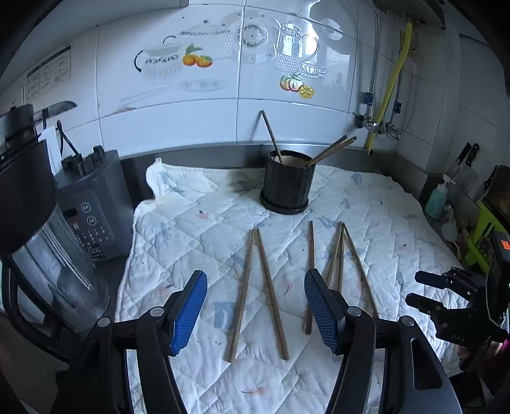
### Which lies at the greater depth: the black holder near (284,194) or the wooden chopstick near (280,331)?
The black holder.

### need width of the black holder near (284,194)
It's about 9.8 cm across.

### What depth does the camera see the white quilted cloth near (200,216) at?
38.8 cm or so.

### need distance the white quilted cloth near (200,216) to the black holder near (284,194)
About 17.5 cm, straight-line.

